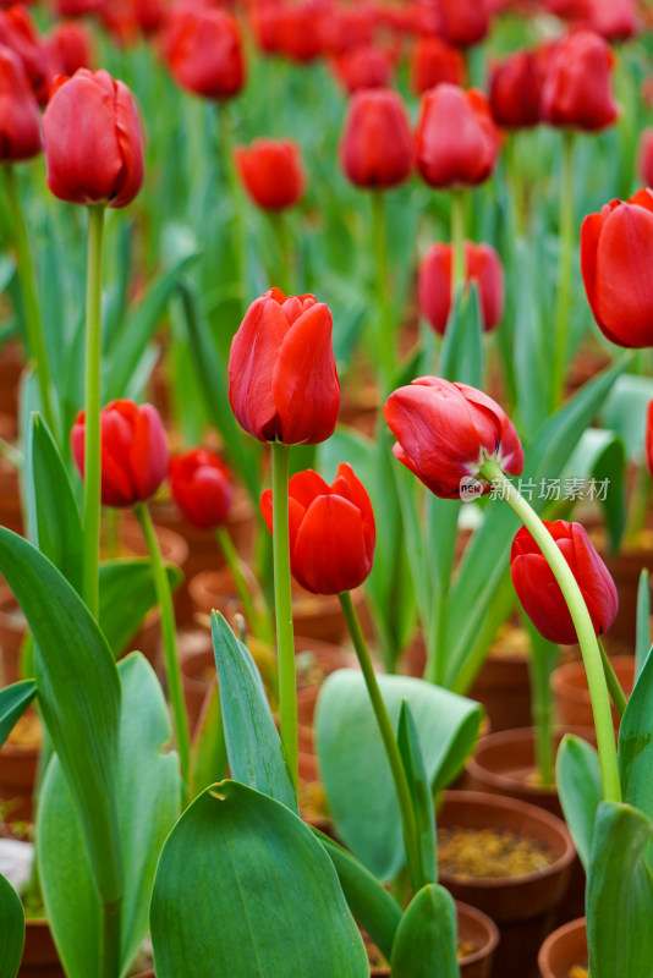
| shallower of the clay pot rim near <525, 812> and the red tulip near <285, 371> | The red tulip. |
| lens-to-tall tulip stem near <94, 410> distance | 86.9 cm. |
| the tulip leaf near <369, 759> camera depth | 97.5 cm. |
